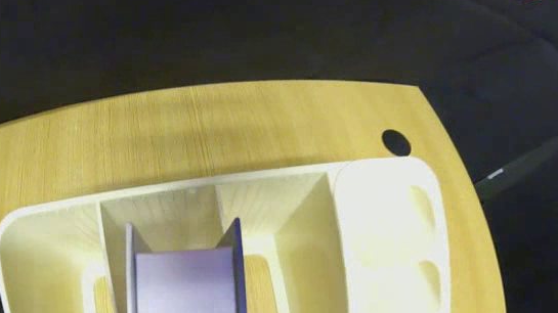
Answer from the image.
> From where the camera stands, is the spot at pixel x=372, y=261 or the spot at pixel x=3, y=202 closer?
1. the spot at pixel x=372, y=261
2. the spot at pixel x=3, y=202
1. the spot at pixel x=372, y=261
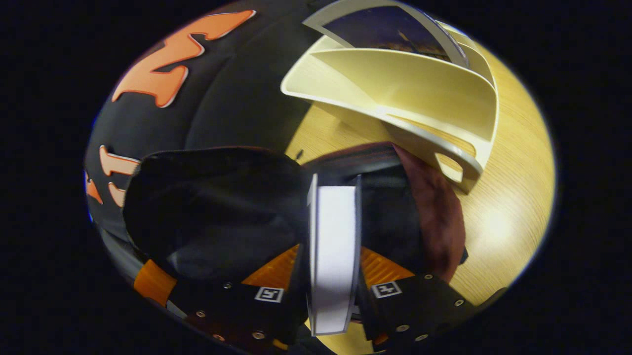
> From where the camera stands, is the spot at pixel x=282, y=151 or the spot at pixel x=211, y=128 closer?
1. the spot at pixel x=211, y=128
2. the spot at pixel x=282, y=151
1. the spot at pixel x=211, y=128
